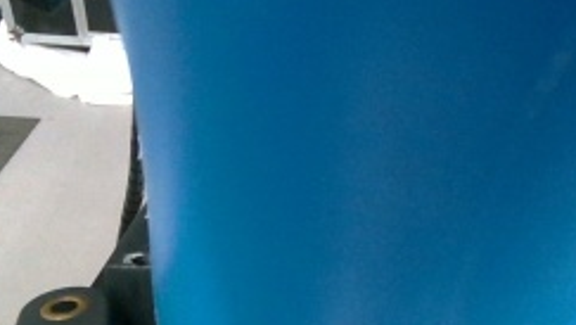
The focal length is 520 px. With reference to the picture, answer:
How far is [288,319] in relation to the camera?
0.053m

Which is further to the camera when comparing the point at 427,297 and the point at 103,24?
the point at 103,24

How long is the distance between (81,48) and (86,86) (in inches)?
8.62

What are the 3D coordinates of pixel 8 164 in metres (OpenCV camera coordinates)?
(-0.789, 0.007, 1.431)

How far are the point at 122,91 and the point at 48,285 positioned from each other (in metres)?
0.827

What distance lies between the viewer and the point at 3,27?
1.956 metres

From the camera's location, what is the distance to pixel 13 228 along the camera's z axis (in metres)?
1.223

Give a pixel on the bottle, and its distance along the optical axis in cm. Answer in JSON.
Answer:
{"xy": [392, 141], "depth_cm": 4.3}

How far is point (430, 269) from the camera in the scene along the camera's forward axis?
0.049 m

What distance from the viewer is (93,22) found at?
73.19 inches

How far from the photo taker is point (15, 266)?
1.127 metres

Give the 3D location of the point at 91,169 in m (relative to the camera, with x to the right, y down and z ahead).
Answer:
(-0.554, 0.021, 1.436)

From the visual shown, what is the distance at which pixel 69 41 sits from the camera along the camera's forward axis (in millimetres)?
1895

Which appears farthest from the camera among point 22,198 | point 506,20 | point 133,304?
point 22,198

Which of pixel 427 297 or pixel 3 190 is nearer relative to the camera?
pixel 427 297

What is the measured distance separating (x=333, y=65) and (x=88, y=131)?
1.673m

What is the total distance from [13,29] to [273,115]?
86.52 inches

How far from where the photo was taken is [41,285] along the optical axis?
108.8cm
